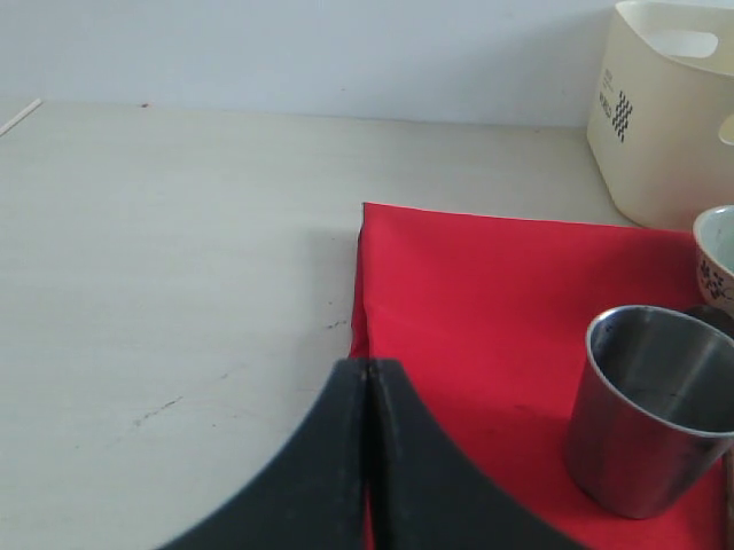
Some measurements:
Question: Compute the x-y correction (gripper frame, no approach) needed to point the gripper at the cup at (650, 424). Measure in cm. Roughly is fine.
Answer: right: 11, down: 8

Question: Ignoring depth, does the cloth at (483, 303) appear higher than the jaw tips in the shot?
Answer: yes

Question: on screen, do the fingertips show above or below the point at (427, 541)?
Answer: above

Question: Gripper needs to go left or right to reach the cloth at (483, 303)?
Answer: right

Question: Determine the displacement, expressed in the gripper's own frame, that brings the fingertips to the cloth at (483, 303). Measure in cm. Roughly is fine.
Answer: right: 8, down: 10, forward: 25

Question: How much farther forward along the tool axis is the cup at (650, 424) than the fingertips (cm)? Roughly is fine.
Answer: 9

